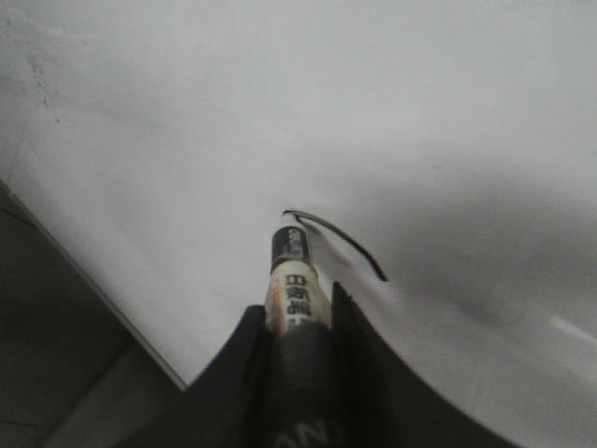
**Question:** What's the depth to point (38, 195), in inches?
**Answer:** That's 21.5 in.

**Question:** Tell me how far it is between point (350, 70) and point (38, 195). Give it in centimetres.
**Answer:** Just about 51.4 cm.

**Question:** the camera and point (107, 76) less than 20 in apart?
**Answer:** Yes

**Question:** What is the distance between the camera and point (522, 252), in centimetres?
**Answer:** About 12.6 cm from the camera.

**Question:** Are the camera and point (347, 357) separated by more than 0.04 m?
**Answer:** Yes

